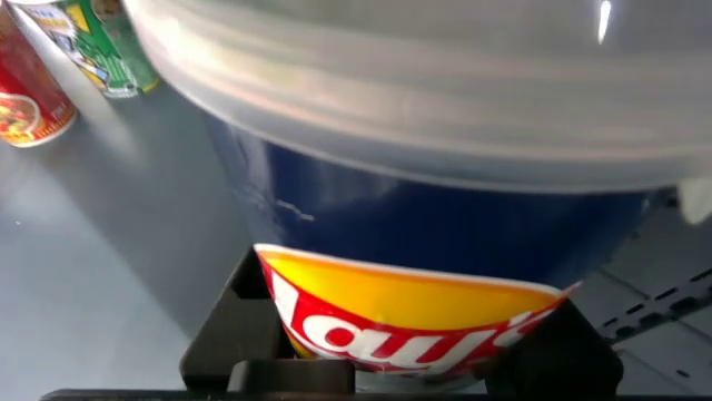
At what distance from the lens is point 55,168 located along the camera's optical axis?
14.21 inches

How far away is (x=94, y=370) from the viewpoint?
0.833 feet

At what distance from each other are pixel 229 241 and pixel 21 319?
165 mm

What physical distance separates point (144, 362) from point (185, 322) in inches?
1.39

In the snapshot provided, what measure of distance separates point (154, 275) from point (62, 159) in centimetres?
18.0

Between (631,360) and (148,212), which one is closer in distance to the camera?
(631,360)

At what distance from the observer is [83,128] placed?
15.05 inches

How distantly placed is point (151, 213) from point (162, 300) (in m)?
0.09

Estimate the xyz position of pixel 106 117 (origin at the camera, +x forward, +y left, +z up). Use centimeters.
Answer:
(38.6, 26.3, 8.8)

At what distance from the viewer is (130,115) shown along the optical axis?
0.38m

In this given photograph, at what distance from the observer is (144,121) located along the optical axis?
0.37 metres

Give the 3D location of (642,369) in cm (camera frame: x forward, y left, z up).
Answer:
(21.8, -17.1, -10.1)

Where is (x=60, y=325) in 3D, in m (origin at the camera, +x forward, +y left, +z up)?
(0.277, 0.223, -0.095)

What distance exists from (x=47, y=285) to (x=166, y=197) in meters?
0.11

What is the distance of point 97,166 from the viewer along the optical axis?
360 mm

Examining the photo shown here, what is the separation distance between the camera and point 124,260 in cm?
30.7

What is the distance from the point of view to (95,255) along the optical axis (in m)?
0.31

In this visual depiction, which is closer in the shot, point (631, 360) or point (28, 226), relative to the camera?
point (631, 360)

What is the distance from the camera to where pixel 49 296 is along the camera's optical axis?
0.29m
